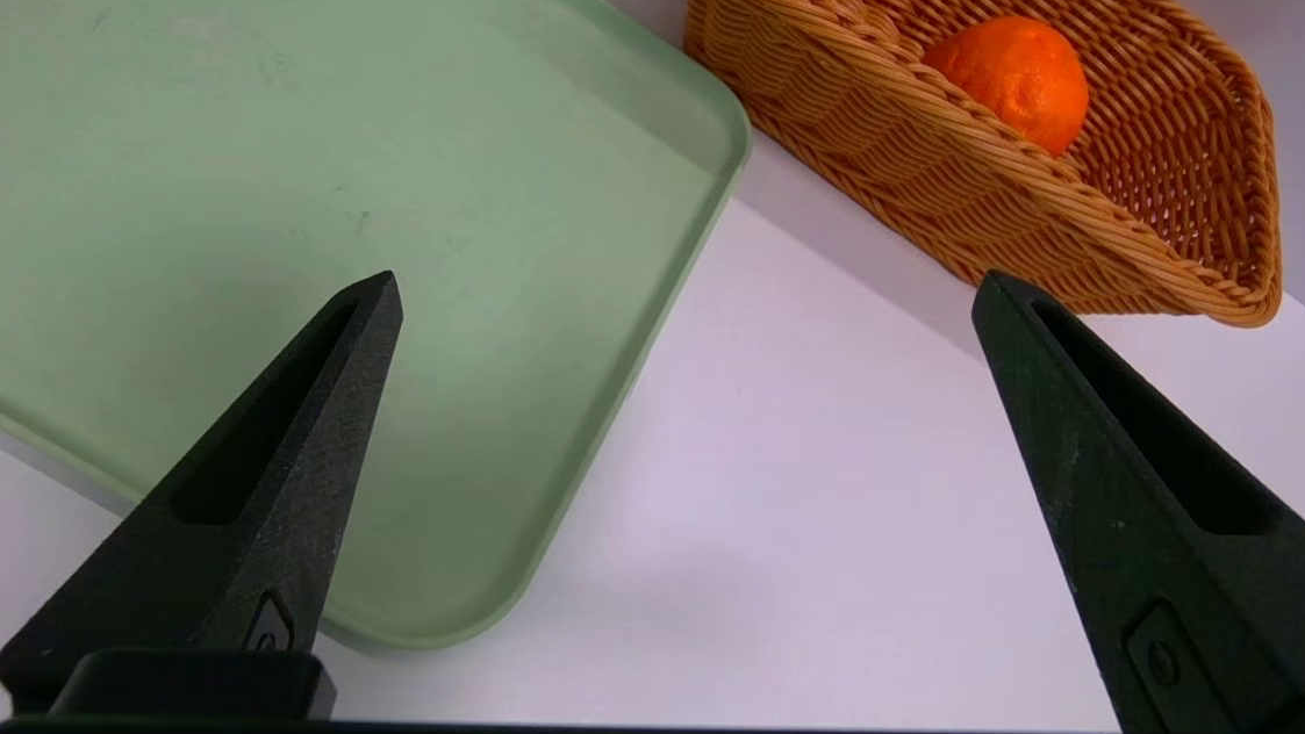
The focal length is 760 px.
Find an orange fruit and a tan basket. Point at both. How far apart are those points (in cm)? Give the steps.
Orange fruit: at (1015, 79), depth ≈ 31.0 cm
Tan basket: at (891, 173), depth ≈ 33.1 cm
Offset across the image ≈ 5.6 cm
Depth offset = 33.1 - 31.0 = 2.1 cm
Distance = sqrt(offset across the image^2 + depth offset^2) = sqrt(5.6^2 + 2.1^2) = 6.0 cm
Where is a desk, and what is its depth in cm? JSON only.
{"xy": [801, 509], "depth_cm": 27.9}
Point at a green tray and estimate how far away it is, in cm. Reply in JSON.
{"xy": [217, 136], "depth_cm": 25.5}
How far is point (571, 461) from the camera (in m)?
0.251
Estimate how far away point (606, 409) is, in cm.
26.4
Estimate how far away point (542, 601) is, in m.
0.232
